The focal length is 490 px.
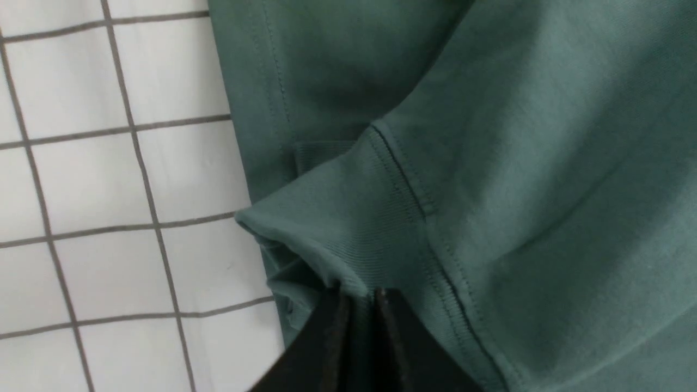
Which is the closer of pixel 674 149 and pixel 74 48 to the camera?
pixel 674 149

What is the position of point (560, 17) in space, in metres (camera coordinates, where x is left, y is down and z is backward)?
(-0.064, -0.057, -0.152)

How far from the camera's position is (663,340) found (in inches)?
8.46

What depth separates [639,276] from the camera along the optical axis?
0.142 m

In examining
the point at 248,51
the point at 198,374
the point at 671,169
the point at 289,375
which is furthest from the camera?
the point at 198,374

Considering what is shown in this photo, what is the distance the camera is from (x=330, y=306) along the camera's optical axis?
104 mm

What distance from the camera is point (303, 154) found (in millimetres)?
186

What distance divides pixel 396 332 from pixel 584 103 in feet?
0.342

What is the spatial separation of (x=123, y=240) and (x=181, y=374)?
0.068 metres

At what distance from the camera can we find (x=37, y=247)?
218 mm

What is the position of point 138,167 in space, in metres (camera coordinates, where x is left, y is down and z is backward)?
(0.091, -0.015, -0.210)

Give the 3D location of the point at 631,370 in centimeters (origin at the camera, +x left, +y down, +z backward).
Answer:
(-12.2, 7.3, -21.5)

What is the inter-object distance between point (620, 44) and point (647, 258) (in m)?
0.068

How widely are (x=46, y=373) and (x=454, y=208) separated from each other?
0.206m

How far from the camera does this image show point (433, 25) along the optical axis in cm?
18.2

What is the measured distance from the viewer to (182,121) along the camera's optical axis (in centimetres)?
20.6

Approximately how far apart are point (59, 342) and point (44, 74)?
4.71 inches

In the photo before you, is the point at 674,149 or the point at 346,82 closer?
the point at 674,149

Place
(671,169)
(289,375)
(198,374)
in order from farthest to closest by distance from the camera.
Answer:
1. (198,374)
2. (671,169)
3. (289,375)

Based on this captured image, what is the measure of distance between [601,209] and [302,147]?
0.340ft

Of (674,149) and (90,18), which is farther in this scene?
(90,18)

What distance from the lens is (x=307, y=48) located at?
0.182 metres

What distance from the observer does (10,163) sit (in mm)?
211
